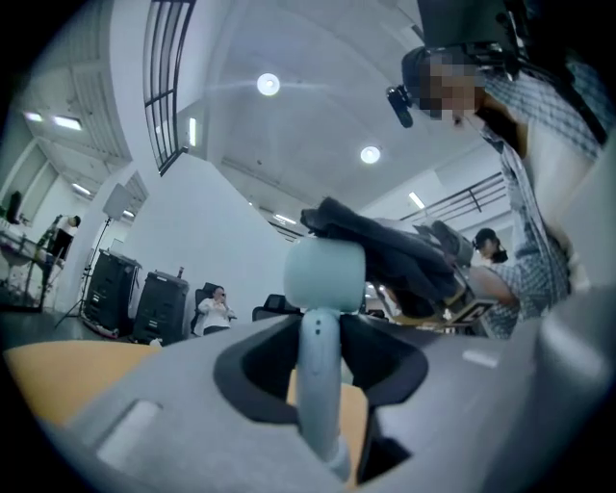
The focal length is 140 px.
Prompt: Depth to the seated person at (x=215, y=308), please.
Response: 1.63 m.

Prompt: What is the direct line distance between the seated person at (x=215, y=308) and the surface at (x=329, y=142)?
Response: 4.58 m.

Prompt: Say the depth of the surface at (x=254, y=146).
Response: 3.89 m.

Prompt: I want to know how far the surface at (x=329, y=142) is from the camera.
Response: 3.60 m.

Prompt: Distance of the surface at (x=229, y=206) from the lens?
Response: 2.45 m.

Prompt: Estimate how far from the lens the surface at (x=397, y=127) is.
Response: 2.77 m.

Prompt: Estimate how far the surface at (x=254, y=146) lies from the surface at (x=238, y=124) in the physical scene.
Response: 0.84 m.

Prompt: How far does the surface at (x=238, y=124) lie from the point of view of this shot?
Response: 3.21 m.

